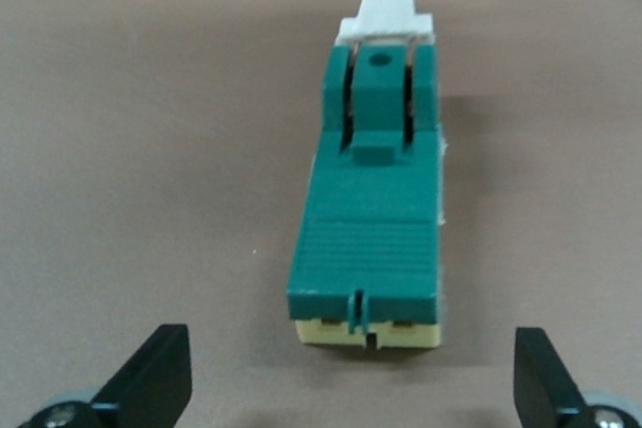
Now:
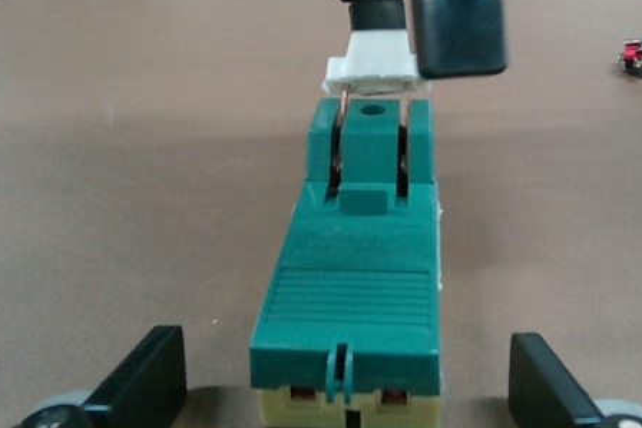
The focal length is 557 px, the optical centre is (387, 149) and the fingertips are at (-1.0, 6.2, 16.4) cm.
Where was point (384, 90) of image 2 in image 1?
[392, 43]
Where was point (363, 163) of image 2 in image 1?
[373, 115]
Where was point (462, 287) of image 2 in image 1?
[462, 215]
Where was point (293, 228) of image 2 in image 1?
[314, 180]
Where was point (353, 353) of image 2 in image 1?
[368, 297]
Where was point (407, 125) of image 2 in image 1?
[412, 76]
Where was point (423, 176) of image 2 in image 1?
[427, 125]
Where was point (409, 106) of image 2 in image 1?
[413, 52]
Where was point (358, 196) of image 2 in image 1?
[369, 151]
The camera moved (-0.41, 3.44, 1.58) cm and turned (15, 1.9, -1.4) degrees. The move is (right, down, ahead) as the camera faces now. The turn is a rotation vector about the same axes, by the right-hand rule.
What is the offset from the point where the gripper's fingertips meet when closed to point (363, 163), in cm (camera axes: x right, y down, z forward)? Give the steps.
Same point in image 1: (373, 115)
Lens distortion: small
Corrected for the turn = (373, 115) rotated by (-15, -1.9, 1.4) degrees = (353, 262)
Disparity in y = 262 - 163 = 99 px
Pixels from centre = 262 - 149 = 113 px
Depth = (focal length · move down - pixels from centre · move ahead) / disparity = (557 · 3.44 - 113 · 1.58) / 99 = (1916.08 - 178.54) / 99 = 1737.54 / 99 = 17.6 cm
Right of the camera = (x - centre x) · depth / focal length = (363 - 387) · 17.6 / 557 = -0.8 cm
Down from the camera = (y - centre y) · depth / focal length = (163 - 149) · 17.6 / 557 = 0.4 cm
Offset = (right, down, depth) - fingertips = (-0.8, 0.4, 17.6) - (-1.0, 6.2, 16.4) = (0.2, -5.8, 1.2) cm
Between the fingers? no
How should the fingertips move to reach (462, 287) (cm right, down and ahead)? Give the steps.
Same point in image 1: (462, 215)
Lens distortion: small
Corrected for the turn = (462, 215) rotated by (-15, -1.9, 1.4) degrees = (444, 372)
Disparity in y = 372 - 287 = 85 px
Pixels from centre = 372 - 149 = 223 px
Depth = (focal length · move down - pixels from centre · move ahead) / disparity = (557 · 3.44 - 223 · 1.58) / 85 = (1916.08 - 352.34) / 85 = 1563.74 / 85 = 18.4 cm
Right of the camera = (x - centre x) · depth / focal length = (462 - 387) · 18.4 / 557 = 2.5 cm
Down from the camera = (y - centre y) · depth / focal length = (287 - 149) · 18.4 / 557 = 4.6 cm
Offset = (right, down, depth) - fingertips = (2.5, 4.6, 18.4) - (-1.0, 6.2, 16.4) = (3.5, -1.6, 2.0) cm
Between the fingers? no
